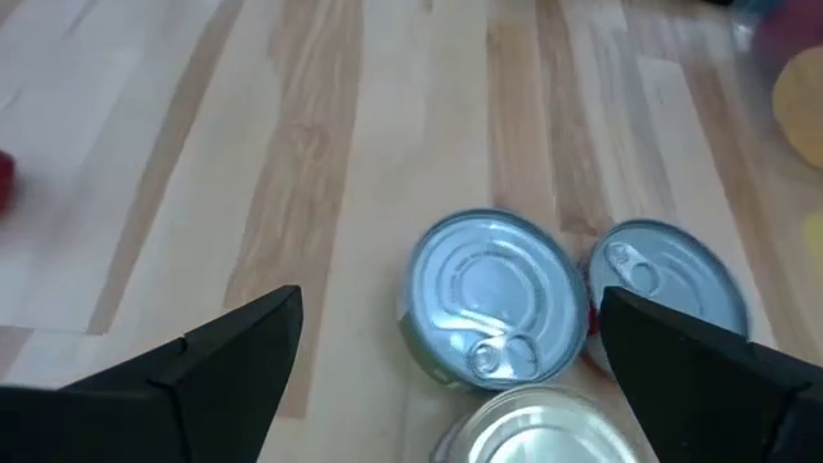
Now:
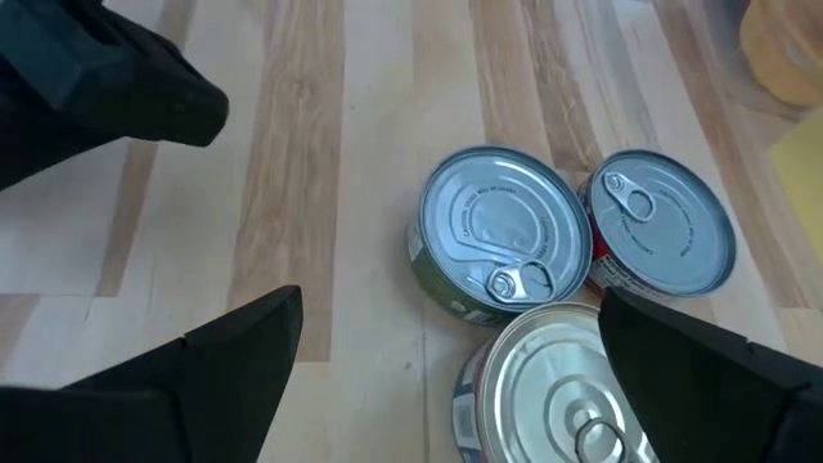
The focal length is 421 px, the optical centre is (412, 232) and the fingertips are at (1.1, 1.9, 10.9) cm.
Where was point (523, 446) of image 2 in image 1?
out of view
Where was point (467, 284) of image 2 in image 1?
[447, 355]
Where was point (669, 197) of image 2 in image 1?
[679, 272]
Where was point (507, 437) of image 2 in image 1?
out of view
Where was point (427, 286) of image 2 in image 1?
[411, 348]
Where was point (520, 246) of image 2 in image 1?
[508, 317]
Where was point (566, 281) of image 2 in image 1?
[554, 358]
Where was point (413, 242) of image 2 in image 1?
[400, 302]
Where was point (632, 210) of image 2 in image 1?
[635, 284]
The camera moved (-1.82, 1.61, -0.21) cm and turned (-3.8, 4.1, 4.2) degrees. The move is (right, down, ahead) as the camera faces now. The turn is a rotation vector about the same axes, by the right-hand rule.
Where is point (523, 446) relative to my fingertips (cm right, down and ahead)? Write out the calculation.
Match in image 1: out of view, so can't triangulate
Depth by eye ≈ 14.8 cm
Right of the camera = (x - centre x) × depth / focal length = (523 - 412) × 14.8 / 421 = 3.9 cm
Down from the camera = (y - centre y) × depth / focal length = (446 - 232) × 14.8 / 421 = 7.5 cm
From the fingertips = (right, down, depth) - fingertips = (3.9, 7.5, 14.8) - (1.1, 1.9, 10.9) = (2.8, 5.6, 3.9) cm
Would the fingertips close on that exact spot? no
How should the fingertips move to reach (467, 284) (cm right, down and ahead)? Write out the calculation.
Match in image 1: (447, 355)
Lens distortion: small
With the camera's turn undone = (447, 355) rotated by (3.8, -4.1, -4.2) degrees = (424, 323)
Parallax in x = 424 - 467 = -43 px
Pixels from centre = 424 - 412 = 12 px
Depth = (focal length × move right - pixels from centre × move ahead) / parallax = (421 × (-1.82) - 12 × (-0.21)) / (-43) = (-766.22 - (-2.52)) / (-43) = -763.7 / (-43) = 17.8 cm
Right of the camera = (x - centre x) × depth / focal length = (467 - 412) × 17.8 / 421 = 2.3 cm
Down from the camera = (y - centre y) × depth / focal length = (284 - 232) × 17.8 / 421 = 2.2 cm
From the fingertips = (right, down, depth) - fingertips = (2.3, 2.2, 17.8) - (1.1, 1.9, 10.9) = (1.2, 0.3, 6.9) cm
Would the fingertips close on that exact spot? no
